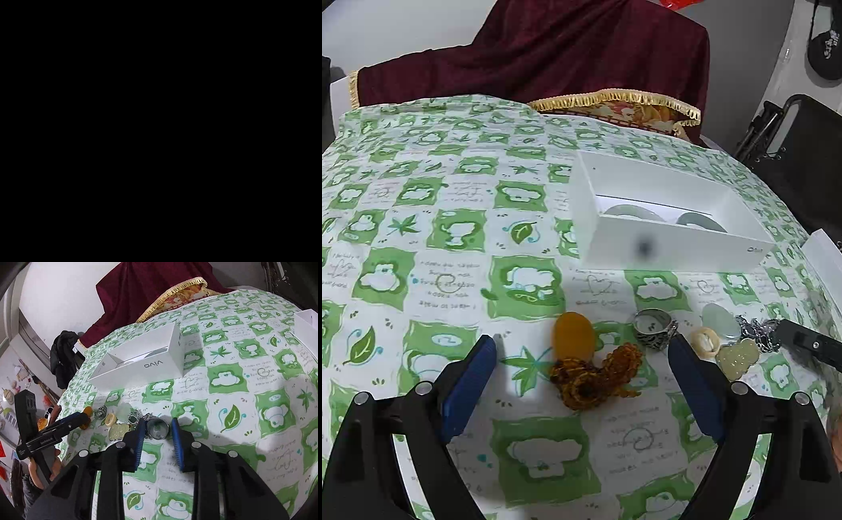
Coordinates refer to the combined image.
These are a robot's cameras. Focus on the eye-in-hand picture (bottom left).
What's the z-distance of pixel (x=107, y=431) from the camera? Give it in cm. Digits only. 17.1
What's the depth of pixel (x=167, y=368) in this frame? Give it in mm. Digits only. 155
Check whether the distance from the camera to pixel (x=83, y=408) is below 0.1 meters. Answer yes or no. no
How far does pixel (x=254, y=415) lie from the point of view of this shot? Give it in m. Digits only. 0.085
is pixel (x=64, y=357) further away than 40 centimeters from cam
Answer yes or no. yes
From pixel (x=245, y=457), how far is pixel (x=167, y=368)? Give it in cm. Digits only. 13.4
